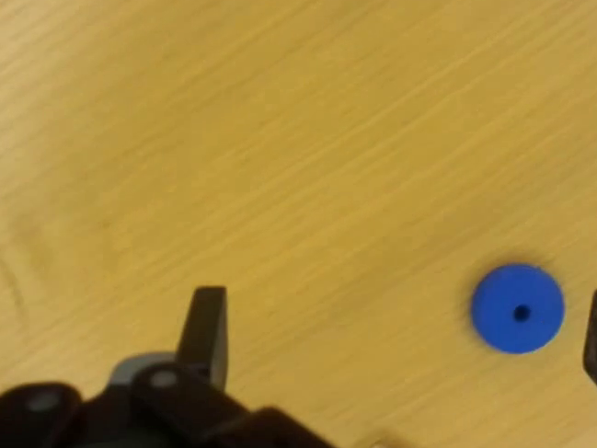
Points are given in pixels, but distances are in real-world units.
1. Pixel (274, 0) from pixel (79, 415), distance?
Approximately 0.197 m.
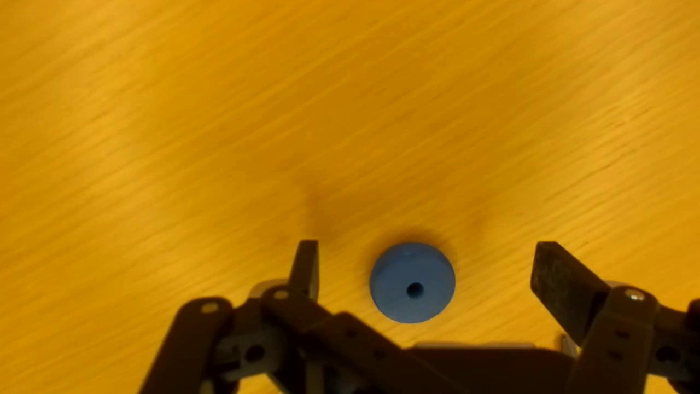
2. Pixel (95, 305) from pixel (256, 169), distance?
Approximately 0.094 m.
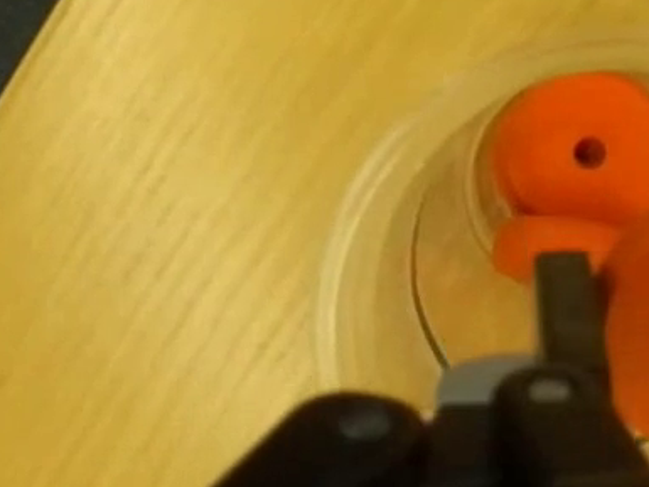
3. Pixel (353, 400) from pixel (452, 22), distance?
Approximately 0.179 m.
